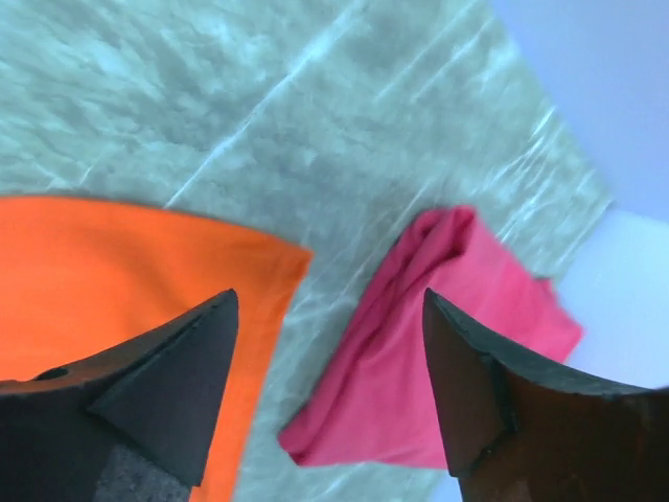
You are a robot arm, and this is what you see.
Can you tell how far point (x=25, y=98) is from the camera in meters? Point (x=25, y=98) is at a depth of 0.145 m.
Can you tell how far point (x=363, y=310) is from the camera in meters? Point (x=363, y=310) is at a depth of 0.269 m.
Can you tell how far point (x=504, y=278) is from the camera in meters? Point (x=504, y=278) is at a depth of 0.304 m.
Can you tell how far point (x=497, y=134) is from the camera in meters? Point (x=497, y=134) is at a depth of 0.283 m.
